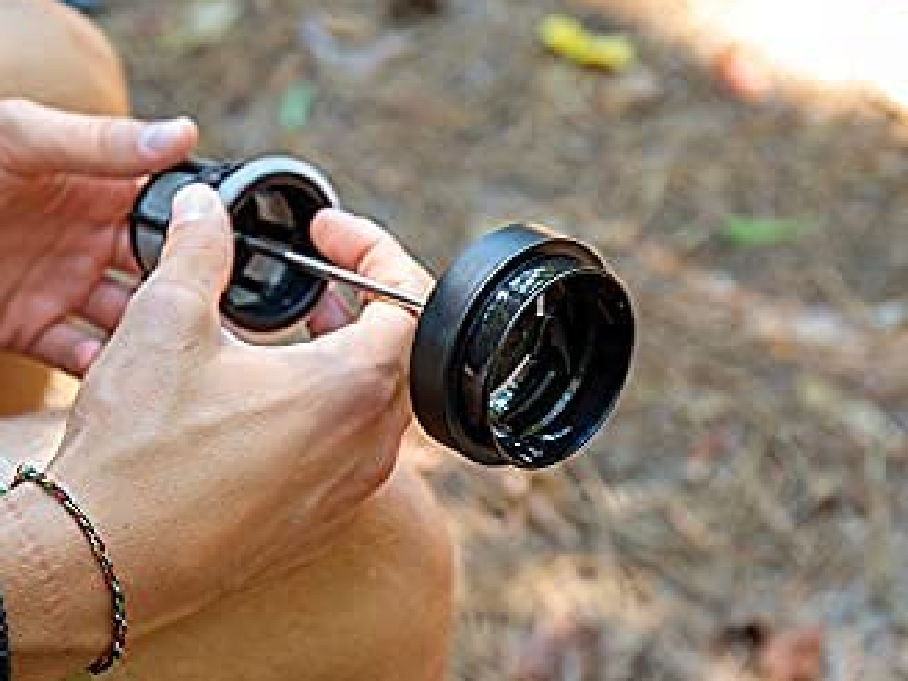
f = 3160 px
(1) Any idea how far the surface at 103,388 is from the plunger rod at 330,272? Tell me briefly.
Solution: Approximately 0.119 metres.
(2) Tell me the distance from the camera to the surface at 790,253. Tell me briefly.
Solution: It's about 1.607 metres away.
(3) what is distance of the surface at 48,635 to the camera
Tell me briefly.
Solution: It's roughly 0.951 metres from the lens.
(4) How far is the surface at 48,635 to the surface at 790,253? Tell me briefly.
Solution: It's about 0.741 metres.
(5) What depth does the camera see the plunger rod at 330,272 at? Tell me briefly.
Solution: Somewhere near 1.072 metres.
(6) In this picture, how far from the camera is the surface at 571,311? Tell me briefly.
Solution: Close to 1.035 metres.
